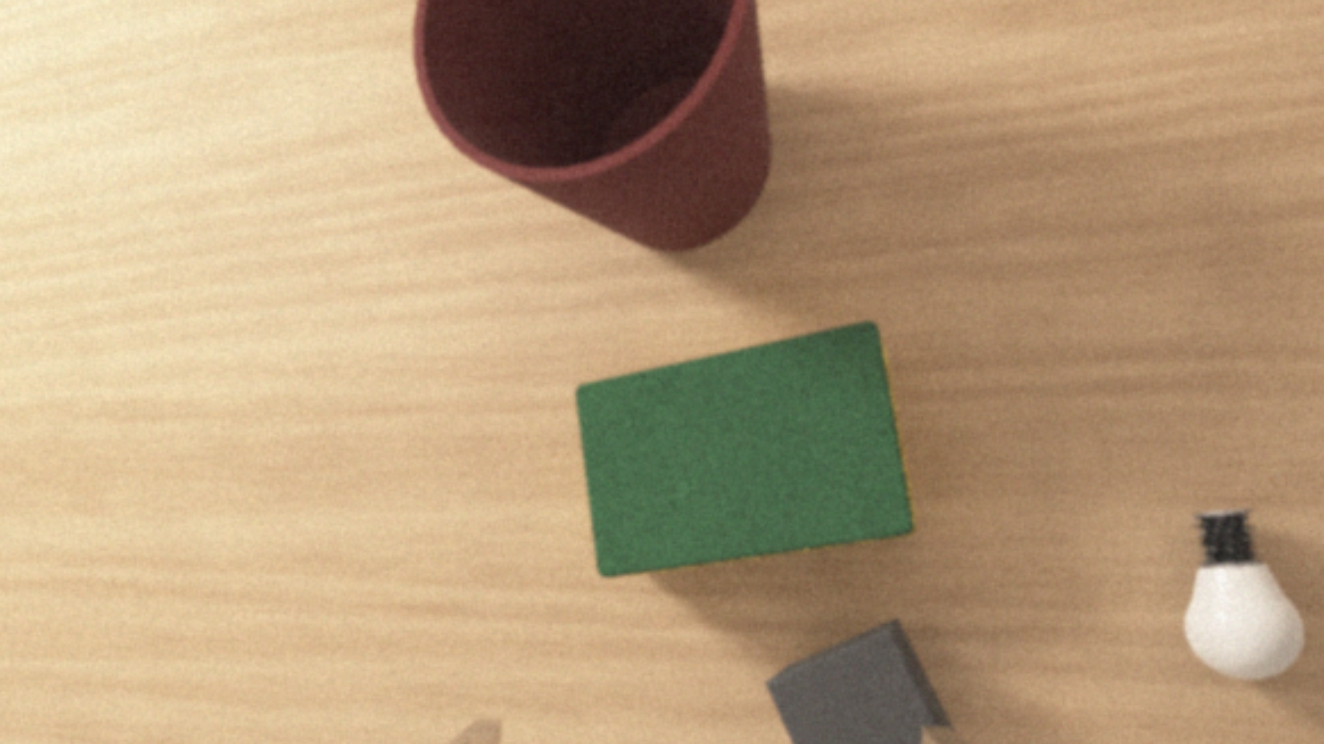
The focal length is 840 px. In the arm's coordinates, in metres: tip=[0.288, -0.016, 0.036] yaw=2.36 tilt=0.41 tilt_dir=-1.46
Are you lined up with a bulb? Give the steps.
Bulb: at (1238, 604)
Going straight down, the gripper lands at: (780, 677)
Offset right in the picture ≈ 0.108 m
Offset up in the picture ≈ 0.022 m
Picture right, in the arm's axes = (cos(yaw), sin(yaw)) = (cos(2.36), sin(2.36)) = (-0.710, 0.704)
Picture up, in the arm's axes = (-sin(yaw), cos(yaw)) = (-0.704, -0.710)
Move = offset right * picture right + offset up * picture up = 0.108 * (-0.710, 0.704) + 0.022 * (-0.704, -0.710) = (-0.092, 0.060) m
Target = tip + move = (0.288, -0.016) + (-0.092, 0.060) = (0.196, 0.044) m
Distance to move = sqrt((-0.092)^2 + 0.060^2) = 0.110 m
Lined up (within 0.02 m)? 0.110 >= 0.02, so no
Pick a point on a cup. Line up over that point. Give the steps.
Cup: at (603, 67)
Going straight down, the gripper lands at: (780, 677)
Offset right in the picture ≈ -0.059 m
Offset up in the picture ≈ 0.184 m
Picture right, in the arm's axes = (cos(yaw), sin(yaw)) = (cos(2.36), sin(2.36)) = (-0.710, 0.704)
Picture up, in the arm's axes = (-sin(yaw), cos(yaw)) = (-0.704, -0.710)
Move = offset right * picture right + offset up * picture up = -0.059 * (-0.710, 0.704) + 0.184 * (-0.704, -0.710) = (-0.088, -0.172) m
Target = tip + move = (0.288, -0.016) + (-0.088, -0.172) = (0.200, -0.188) m
Distance to move = sqrt((-0.088)^2 + (-0.172)^2) = 0.193 m
Lined up before moving (within 0.02 m)? 0.193 >= 0.02, so no
